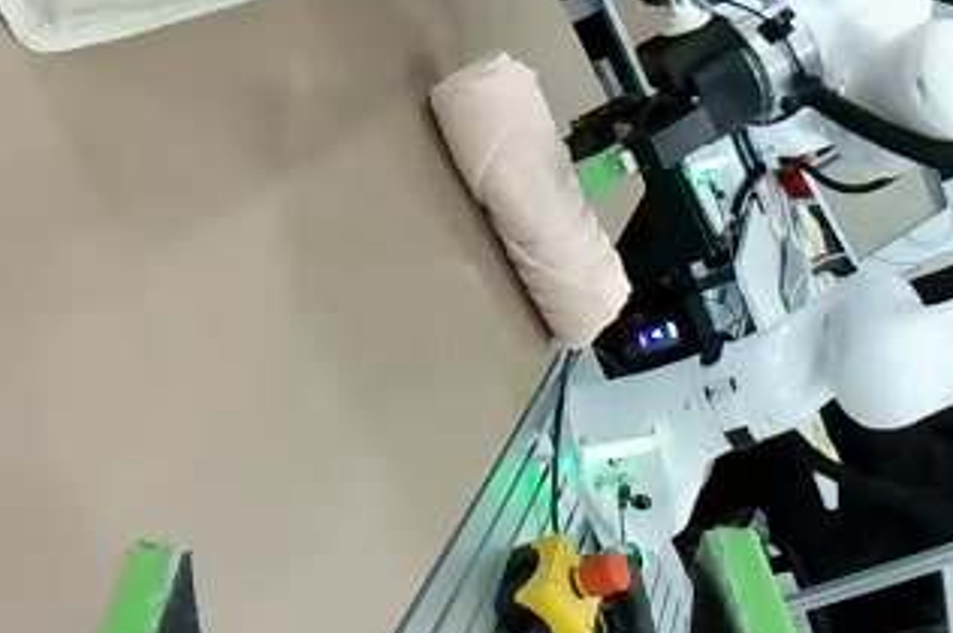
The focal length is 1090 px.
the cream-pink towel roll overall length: 21.2 cm
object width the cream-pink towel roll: 6.6 cm
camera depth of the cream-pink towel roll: 74.6 cm
